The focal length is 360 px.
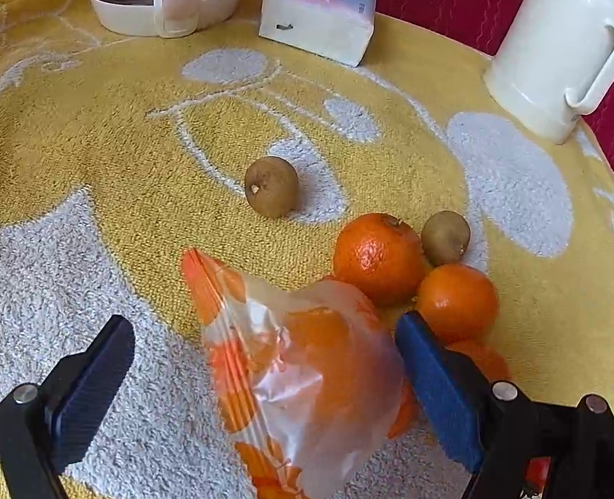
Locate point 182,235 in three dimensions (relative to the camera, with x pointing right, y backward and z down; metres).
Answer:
(-0.055, -0.153, -0.006)

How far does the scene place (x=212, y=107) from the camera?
0.643 feet

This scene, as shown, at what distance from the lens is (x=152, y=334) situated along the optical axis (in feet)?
0.418

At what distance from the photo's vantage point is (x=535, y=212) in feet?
0.754

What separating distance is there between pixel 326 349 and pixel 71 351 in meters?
0.099

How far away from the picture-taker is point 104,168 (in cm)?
15.8

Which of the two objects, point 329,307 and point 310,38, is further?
point 310,38

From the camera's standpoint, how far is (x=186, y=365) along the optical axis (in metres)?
0.125

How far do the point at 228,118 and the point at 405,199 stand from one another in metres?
0.111

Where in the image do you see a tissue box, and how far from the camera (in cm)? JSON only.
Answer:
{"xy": [319, 5], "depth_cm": 23.8}

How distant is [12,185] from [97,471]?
5.60 inches

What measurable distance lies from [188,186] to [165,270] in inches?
1.82

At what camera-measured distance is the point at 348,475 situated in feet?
0.260

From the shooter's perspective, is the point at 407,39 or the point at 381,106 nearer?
the point at 381,106

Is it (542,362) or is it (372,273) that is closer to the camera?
(372,273)

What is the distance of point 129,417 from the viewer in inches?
4.29

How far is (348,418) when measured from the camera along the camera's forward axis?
0.256 feet

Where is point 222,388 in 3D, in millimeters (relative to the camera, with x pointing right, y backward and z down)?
(-19, -81, 34)

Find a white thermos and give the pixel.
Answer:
[564, 29]
